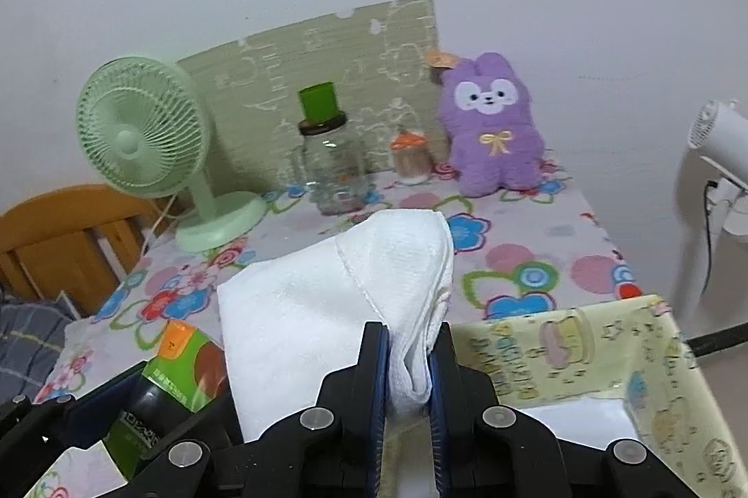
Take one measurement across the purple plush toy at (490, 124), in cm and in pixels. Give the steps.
Actual size: about 12.1 cm
Opposite edges: (449, 135), (531, 115)
Apparent size = sqrt((531 - 449)^2 + (135 - 115)^2) = 84 px
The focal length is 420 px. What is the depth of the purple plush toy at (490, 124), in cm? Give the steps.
Depth = focal length * actual size / apparent size = 420 * 12.1 / 84 = 60.5 cm
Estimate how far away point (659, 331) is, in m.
0.212
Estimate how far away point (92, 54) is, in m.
0.610
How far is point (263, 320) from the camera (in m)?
0.131
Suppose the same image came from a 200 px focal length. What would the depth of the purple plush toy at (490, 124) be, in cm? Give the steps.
Depth = focal length * actual size / apparent size = 200 * 12.1 / 84 = 28.8 cm
